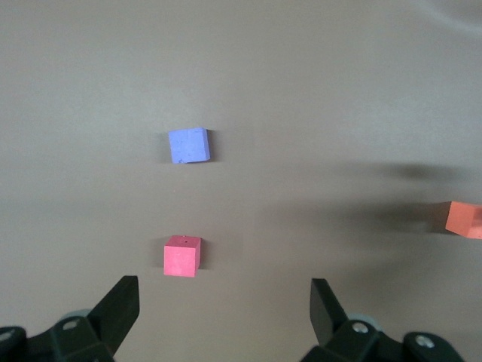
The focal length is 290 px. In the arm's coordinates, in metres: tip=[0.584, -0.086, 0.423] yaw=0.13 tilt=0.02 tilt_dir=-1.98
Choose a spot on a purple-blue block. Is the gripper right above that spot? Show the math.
Purple-blue block: at (190, 146)
Spot straight below the gripper: (240, 192)
Offset right in the picture: about -0.088 m
Offset up in the picture: about 0.092 m
Picture right, in the arm's axes = (cos(yaw), sin(yaw)) = (cos(0.13), sin(0.13)) = (0.992, 0.130)
Picture up, in the arm's axes = (-sin(yaw), cos(yaw)) = (-0.130, 0.992)
Move = offset right * picture right + offset up * picture up = -0.088 * (0.992, 0.130) + 0.092 * (-0.130, 0.992) = (-0.099, 0.080) m
Target = tip + move = (0.584, -0.086) + (-0.099, 0.080) = (0.485, -0.006) m
Distance to move = sqrt((-0.099)^2 + 0.080^2) = 0.127 m
Lined up (within 0.02 m)? 0.127 >= 0.02, so no
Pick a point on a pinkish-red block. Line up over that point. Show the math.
Pinkish-red block: at (181, 249)
Spot straight below the gripper: (240, 192)
Offset right in the picture: about -0.113 m
Offset up in the picture: about -0.099 m
Picture right, in the arm's axes = (cos(yaw), sin(yaw)) = (cos(0.13), sin(0.13)) = (0.992, 0.130)
Picture up, in the arm's axes = (-sin(yaw), cos(yaw)) = (-0.130, 0.992)
Move = offset right * picture right + offset up * picture up = -0.113 * (0.992, 0.130) + (-0.099) * (-0.130, 0.992) = (-0.099, -0.113) m
Target = tip + move = (0.584, -0.086) + (-0.099, -0.113) = (0.485, -0.199) m
Distance to move = sqrt((-0.099)^2 + (-0.113)^2) = 0.150 m
Lined up before the move (within 0.02 m)? 0.150 >= 0.02, so no
